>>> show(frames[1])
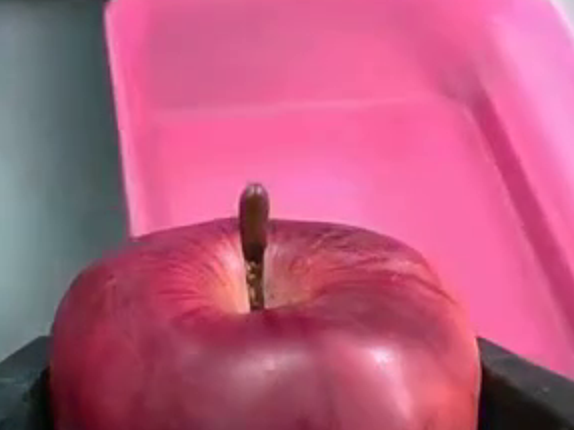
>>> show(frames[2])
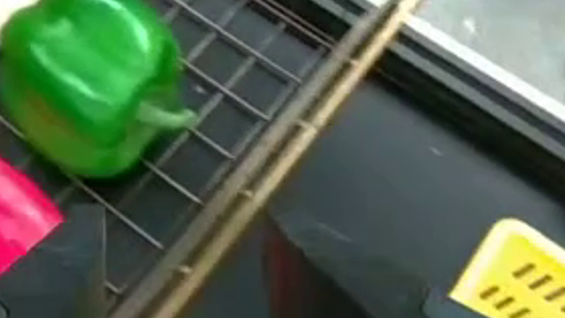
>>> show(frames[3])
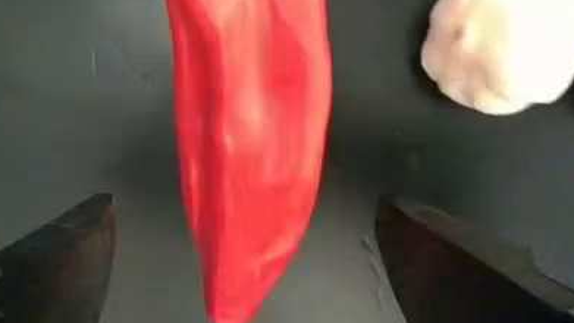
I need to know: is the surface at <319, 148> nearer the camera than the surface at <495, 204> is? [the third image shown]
Yes.
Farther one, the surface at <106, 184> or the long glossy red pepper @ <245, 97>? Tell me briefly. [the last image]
The surface at <106, 184> is more distant.
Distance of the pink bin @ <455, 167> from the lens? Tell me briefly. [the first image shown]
It's about 32.0 cm away.
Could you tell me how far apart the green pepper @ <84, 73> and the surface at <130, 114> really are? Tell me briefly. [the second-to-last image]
~2.5 cm
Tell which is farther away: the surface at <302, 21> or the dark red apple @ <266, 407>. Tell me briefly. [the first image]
The surface at <302, 21> is farther.
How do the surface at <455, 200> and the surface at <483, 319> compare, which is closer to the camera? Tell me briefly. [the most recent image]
The surface at <483, 319>, by the look of it.
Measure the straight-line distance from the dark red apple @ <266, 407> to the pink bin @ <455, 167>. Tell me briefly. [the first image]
Just about 26.3 cm.
